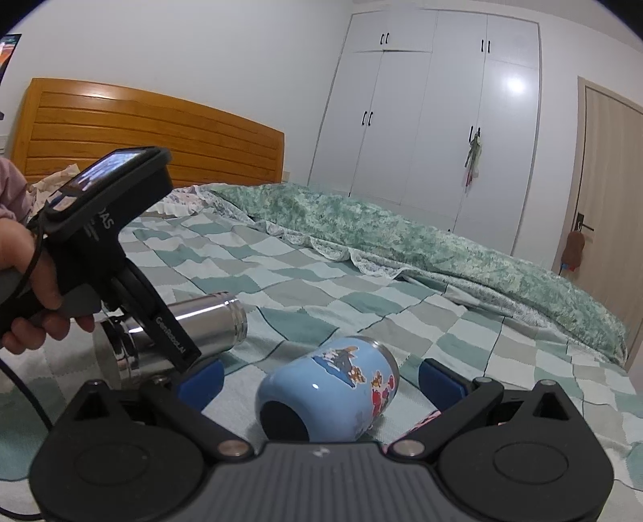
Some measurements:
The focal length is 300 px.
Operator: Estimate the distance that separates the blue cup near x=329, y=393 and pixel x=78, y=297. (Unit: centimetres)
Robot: 19.0 centimetres
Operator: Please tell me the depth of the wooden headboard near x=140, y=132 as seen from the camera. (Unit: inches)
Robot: 45.8 inches
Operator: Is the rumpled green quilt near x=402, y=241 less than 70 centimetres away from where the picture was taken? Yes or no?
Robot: no
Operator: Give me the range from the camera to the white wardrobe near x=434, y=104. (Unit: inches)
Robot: 70.6 inches
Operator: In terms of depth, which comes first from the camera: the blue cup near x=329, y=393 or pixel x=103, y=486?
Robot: pixel x=103, y=486
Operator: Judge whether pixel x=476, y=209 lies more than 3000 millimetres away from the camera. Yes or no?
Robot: no
